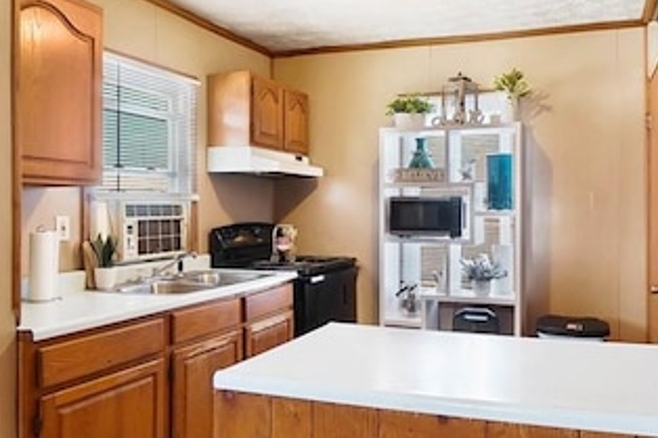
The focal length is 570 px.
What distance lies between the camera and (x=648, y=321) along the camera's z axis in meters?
3.41

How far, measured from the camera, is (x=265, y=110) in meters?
3.92

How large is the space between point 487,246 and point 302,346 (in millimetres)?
2647

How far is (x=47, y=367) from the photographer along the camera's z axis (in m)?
2.05

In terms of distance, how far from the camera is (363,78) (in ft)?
14.2

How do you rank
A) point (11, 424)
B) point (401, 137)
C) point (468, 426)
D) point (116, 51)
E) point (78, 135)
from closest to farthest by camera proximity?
point (468, 426)
point (11, 424)
point (78, 135)
point (116, 51)
point (401, 137)

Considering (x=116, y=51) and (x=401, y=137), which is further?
(x=401, y=137)

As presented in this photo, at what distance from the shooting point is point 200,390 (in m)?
2.72

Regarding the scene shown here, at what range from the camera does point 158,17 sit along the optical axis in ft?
11.3

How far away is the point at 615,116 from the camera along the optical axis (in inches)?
140

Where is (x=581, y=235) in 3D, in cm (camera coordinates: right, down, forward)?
(176, 12, 368)

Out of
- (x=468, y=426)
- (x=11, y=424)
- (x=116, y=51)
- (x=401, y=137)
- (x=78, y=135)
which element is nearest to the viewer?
(x=468, y=426)

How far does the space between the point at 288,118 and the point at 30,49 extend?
6.76ft

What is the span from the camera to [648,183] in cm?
336

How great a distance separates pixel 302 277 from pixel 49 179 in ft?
5.22

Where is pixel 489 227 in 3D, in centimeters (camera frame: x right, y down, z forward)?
(114, 6, 384)

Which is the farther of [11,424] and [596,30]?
[596,30]

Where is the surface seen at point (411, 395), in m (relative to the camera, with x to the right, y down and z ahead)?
(0.17, 0.35, 1.13)

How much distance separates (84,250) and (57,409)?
1068 mm

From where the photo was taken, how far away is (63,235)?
2907 millimetres

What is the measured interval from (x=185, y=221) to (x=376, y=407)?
2731 millimetres

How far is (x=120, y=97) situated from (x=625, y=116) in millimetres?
3112
